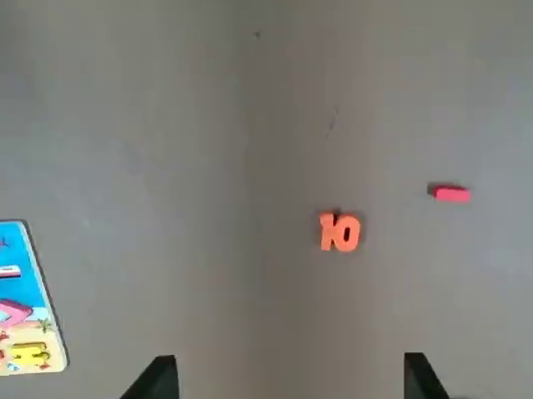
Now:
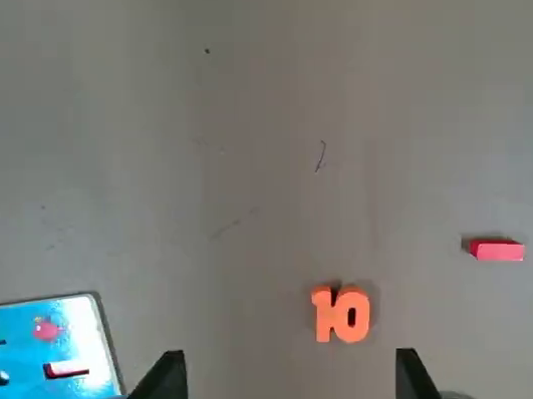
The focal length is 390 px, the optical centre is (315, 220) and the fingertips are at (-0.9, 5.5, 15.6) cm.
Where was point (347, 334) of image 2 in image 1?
[343, 245]
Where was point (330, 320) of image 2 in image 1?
[332, 235]
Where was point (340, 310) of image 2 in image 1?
[339, 228]
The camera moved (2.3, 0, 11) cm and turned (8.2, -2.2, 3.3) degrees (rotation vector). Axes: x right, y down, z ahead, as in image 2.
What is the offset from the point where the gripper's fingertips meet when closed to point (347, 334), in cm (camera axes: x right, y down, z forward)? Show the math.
Match in image 1: (343, 245)
Lens distortion: small
Without the rotation = (343, 245) rotated by (-8.2, 2.2, -3.3) degrees = (362, 300)
Parallax in y = 300 - 334 = -34 px
Pixels from centre = 300 - 220 = 80 px
Depth = (focal length × move down - pixels from centre × move ahead) / parallax = (390 × 0 - 80 × 11) / (-34) = (0 - 880) / (-34) = -880 / (-34) = 25.9 cm
Right of the camera = (x - centre x) × depth / focal length = (347 - 315) × 25.9 / 390 = 2.1 cm
Down from the camera = (y - centre y) × depth / focal length = (334 - 220) × 25.9 / 390 = 7.6 cm
From the fingertips = (right, down, depth) - fingertips = (2.1, 7.6, 25.9) - (-0.9, 5.5, 15.6) = (3.0, 2.1, 10.3) cm
Between the fingers? no
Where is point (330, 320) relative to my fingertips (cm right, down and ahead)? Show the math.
Match in image 1: (332, 235)
Lens distortion: small
Without the rotation = (332, 235) rotated by (-8.2, 2.2, -3.3) degrees = (350, 290)
Parallax in y = 290 - 320 = -30 px
Pixels from centre = 290 - 220 = 70 px
Depth = (focal length × move down - pixels from centre × move ahead) / parallax = (390 × 0 - 70 × 11) / (-30) = (0 - 770) / (-30) = -770 / (-30) = 25.7 cm
Right of the camera = (x - centre x) × depth / focal length = (330 - 315) × 25.7 / 390 = 1.0 cm
Down from the camera = (y - centre y) × depth / focal length = (320 - 220) × 25.7 / 390 = 6.6 cm
From the fingertips = (right, down, depth) - fingertips = (1.0, 6.6, 25.7) - (-0.9, 5.5, 15.6) = (1.9, 1.1, 10.1) cm
Between the fingers? no
